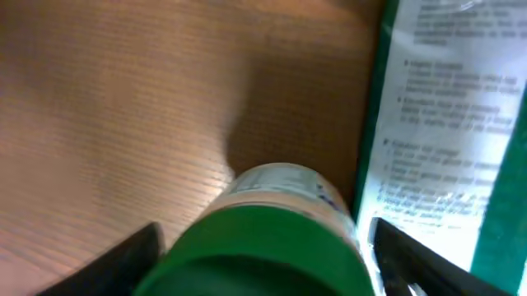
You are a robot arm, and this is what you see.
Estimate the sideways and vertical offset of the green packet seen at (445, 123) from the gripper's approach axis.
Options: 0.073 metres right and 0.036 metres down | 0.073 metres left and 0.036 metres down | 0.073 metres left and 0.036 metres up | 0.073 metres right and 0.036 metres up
0.073 metres right and 0.036 metres up
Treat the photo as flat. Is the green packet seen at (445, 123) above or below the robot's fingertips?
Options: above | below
above
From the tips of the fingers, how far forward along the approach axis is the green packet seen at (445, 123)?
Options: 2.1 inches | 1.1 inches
1.1 inches
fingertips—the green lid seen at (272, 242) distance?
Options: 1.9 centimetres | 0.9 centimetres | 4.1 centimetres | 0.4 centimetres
4.1 centimetres
